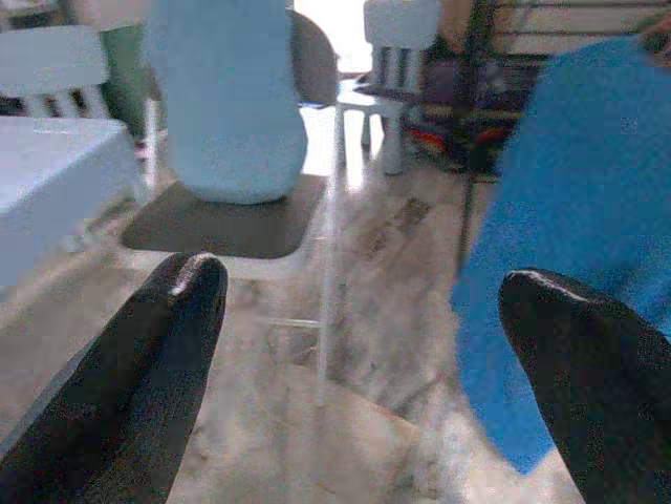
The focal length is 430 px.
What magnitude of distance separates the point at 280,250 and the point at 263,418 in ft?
1.33

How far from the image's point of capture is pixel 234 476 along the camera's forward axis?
844 millimetres

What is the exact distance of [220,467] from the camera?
85.6cm

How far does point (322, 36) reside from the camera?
82.3 cm

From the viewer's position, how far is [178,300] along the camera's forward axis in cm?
7.6

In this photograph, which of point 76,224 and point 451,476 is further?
point 451,476

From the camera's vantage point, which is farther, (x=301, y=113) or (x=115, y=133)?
(x=301, y=113)

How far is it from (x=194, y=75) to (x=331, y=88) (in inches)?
10.96

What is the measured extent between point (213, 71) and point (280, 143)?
0.19 meters

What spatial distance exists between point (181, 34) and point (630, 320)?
963 mm

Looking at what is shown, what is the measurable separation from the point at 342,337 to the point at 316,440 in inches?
11.01

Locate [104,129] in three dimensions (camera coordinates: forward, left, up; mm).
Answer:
(378, 209, 107)

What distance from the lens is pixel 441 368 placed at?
1.02 m

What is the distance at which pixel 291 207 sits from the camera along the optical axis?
34.54 inches

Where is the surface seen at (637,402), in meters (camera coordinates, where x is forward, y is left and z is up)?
(0.062, -0.043, -0.022)

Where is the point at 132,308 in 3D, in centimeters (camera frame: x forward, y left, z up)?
(7.3, 3.6, -1.0)

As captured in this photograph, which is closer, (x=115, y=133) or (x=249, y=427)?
(x=115, y=133)

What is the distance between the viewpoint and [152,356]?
0.213 feet

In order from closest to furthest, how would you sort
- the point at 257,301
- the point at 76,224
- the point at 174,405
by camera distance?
the point at 174,405 → the point at 76,224 → the point at 257,301

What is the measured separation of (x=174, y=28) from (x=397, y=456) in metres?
0.97

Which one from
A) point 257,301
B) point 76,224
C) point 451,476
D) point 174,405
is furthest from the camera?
point 257,301

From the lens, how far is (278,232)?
812 mm

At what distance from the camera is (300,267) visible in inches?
30.62
